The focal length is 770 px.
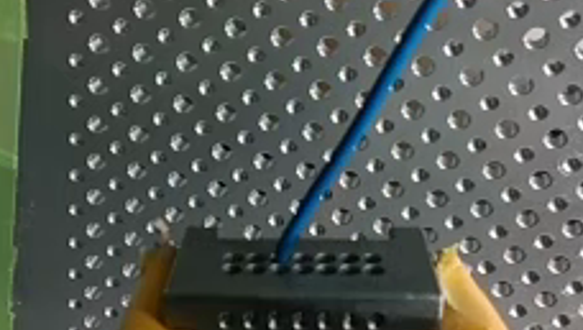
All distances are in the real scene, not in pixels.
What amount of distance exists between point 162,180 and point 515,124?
6.44 inches

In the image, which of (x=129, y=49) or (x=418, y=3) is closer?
(x=418, y=3)

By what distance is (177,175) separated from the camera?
36.9 cm

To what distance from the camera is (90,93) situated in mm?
351

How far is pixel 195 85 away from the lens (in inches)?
13.40

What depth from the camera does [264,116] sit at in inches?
13.51

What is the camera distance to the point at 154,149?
36.0cm

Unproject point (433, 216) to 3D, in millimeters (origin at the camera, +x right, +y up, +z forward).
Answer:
(65, -23, 351)

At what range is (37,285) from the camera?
16.22 inches

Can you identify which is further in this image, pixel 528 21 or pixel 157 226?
pixel 157 226

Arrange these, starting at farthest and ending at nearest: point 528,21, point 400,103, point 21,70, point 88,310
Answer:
point 88,310
point 21,70
point 400,103
point 528,21

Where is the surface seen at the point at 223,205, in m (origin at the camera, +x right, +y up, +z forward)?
(-0.032, -0.020, 0.367)

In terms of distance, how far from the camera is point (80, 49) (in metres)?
0.342

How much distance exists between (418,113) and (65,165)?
0.170 m

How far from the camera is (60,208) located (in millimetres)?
386

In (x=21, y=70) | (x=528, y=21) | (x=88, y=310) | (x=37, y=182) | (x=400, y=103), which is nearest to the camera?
(x=528, y=21)

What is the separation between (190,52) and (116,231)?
4.21 inches

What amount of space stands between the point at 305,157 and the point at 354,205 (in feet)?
0.107

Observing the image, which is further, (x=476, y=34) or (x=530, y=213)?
(x=530, y=213)

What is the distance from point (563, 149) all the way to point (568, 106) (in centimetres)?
2.0

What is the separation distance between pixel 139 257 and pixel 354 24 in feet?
0.538

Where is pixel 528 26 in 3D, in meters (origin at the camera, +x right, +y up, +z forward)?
(0.093, 0.054, 0.303)

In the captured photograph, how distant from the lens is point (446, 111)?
1.069 feet
